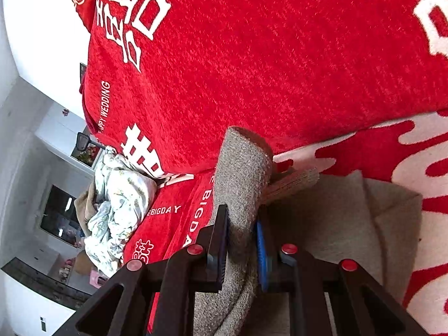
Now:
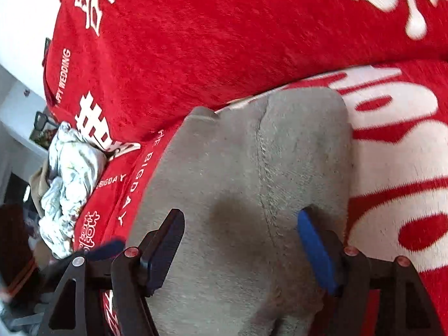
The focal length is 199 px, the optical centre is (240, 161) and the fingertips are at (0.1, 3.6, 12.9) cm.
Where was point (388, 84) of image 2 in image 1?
out of view
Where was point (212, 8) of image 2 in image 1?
[280, 57]
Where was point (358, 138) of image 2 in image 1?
[426, 209]
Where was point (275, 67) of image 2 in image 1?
[348, 122]
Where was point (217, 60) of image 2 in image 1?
[287, 115]
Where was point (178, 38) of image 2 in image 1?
[241, 87]
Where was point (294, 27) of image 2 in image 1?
[372, 85]
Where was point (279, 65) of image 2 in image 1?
[352, 120]
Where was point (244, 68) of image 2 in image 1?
[316, 123]
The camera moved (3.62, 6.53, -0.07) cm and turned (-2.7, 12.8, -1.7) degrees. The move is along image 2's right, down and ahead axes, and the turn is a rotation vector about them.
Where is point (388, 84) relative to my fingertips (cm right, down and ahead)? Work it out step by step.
In image 1: out of view, so can't triangulate
Depth by eye ≈ 16.9 cm
Right of the camera ≈ 16.9 cm
Down from the camera ≈ -8.8 cm
Offset = (right, down, depth) - fingertips = (16.9, -8.8, 16.9) - (0.1, 3.6, 12.9) = (16.8, -12.4, 4.0) cm
If I closed now, would that point be between the fingertips? no
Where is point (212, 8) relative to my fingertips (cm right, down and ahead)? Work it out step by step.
In image 1: (280, 57)
Lens distortion: too large to triangulate
Depth by eye ≈ 17.9 cm
Right of the camera ≈ -3.2 cm
Down from the camera ≈ -17.7 cm
Offset = (right, down, depth) - fingertips = (-3.2, -17.7, 17.9) - (0.1, 3.6, 12.9) = (-3.3, -21.3, 5.0) cm
If I closed now, would that point be between the fingertips? no
